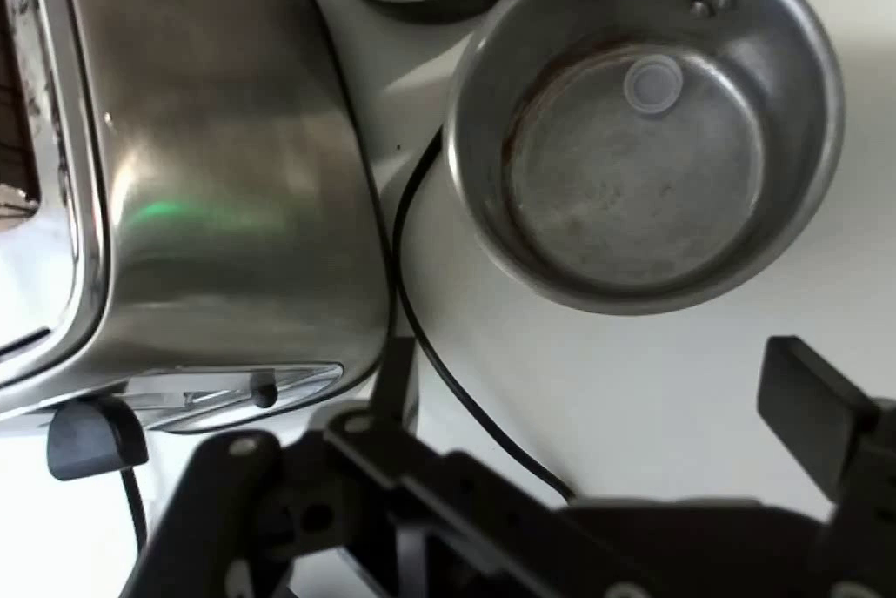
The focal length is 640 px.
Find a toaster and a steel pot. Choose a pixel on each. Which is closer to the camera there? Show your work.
Toaster: pixel (232, 197), depth ~ 23.9 cm
Steel pot: pixel (641, 297), depth ~ 26.7 cm
Depths: 23.9 < 26.7
Closer to the camera: toaster
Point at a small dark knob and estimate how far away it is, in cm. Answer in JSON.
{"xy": [264, 390], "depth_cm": 31.0}
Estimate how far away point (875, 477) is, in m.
0.093
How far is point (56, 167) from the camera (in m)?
0.200
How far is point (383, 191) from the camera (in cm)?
36.8
